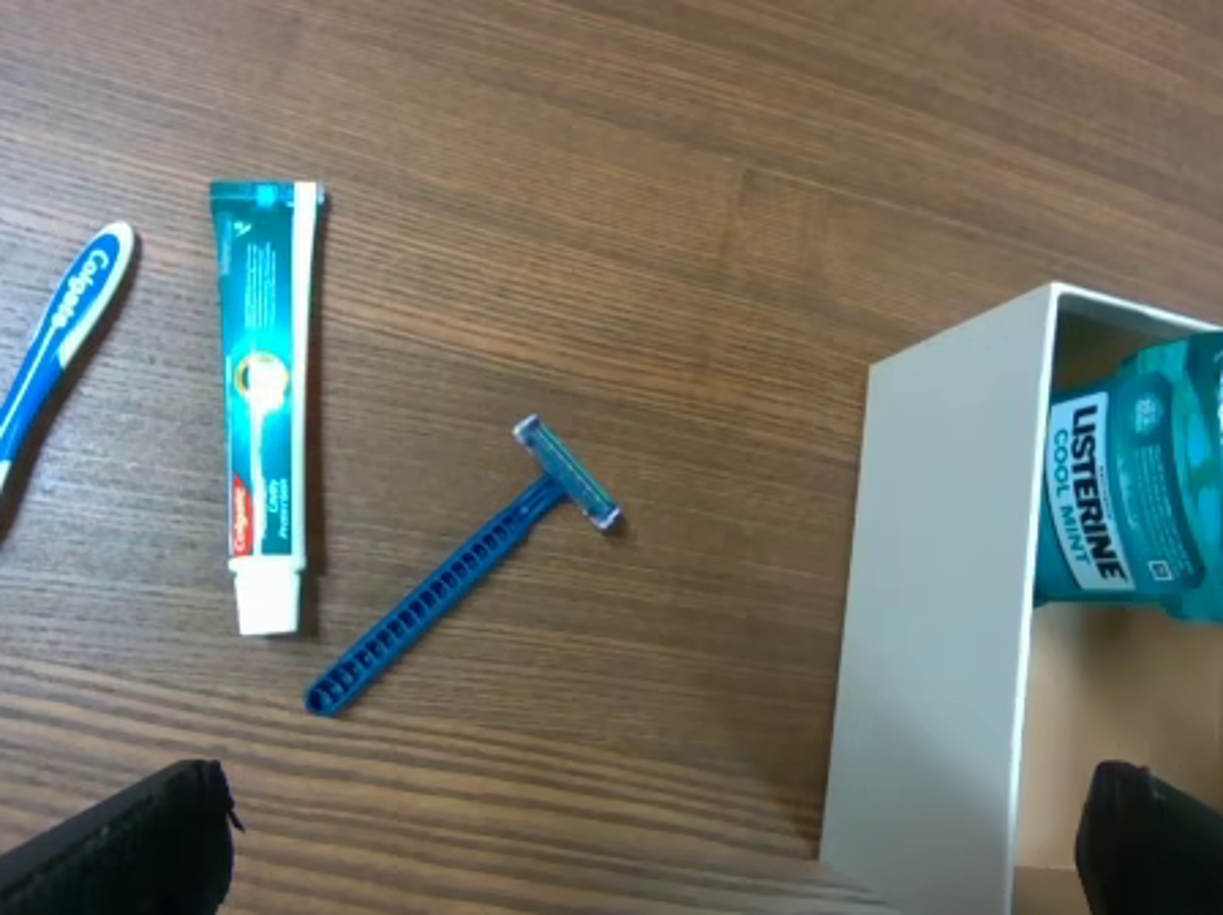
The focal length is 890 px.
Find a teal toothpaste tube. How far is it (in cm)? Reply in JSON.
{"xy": [262, 208], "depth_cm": 27.7}
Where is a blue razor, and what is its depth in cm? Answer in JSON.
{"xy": [565, 486], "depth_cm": 28.9}
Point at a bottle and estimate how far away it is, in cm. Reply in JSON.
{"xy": [1213, 467], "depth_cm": 21.7}
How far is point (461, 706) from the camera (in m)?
0.28
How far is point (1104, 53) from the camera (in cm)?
39.6
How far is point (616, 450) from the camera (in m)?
0.31
